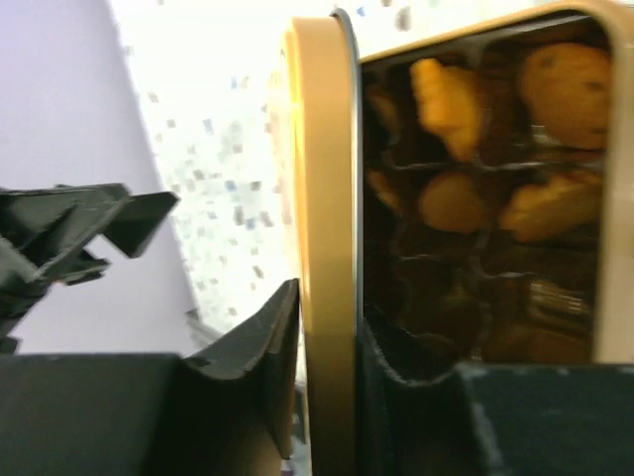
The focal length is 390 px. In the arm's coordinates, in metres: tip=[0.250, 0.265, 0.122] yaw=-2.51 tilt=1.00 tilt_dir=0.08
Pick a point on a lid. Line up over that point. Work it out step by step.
Lid: at (313, 88)
Spot straight below the gripper: (483, 228)
Offset right in the picture ~ 0.027 m (measured parallel to the ground, though from here the point appears left of the landing spot)
Offset up in the picture ~ 0.073 m
Picture right, in the arm's axes = (cos(yaw), sin(yaw)) = (cos(-2.51), sin(-2.51)) = (-0.807, -0.590)
Picture up, in the arm's axes = (-sin(yaw), cos(yaw)) = (0.590, -0.807)
Move = offset right * picture right + offset up * picture up = 0.027 * (-0.807, -0.590) + 0.073 * (0.590, -0.807) = (0.021, -0.075) m
Target = tip + move = (0.250, 0.265) + (0.021, -0.075) = (0.271, 0.190) m
Distance to move = sqrt(0.021**2 + (-0.075)**2) = 0.078 m
Lined up before the move (within 0.02 m)? 0.078 >= 0.02, so no
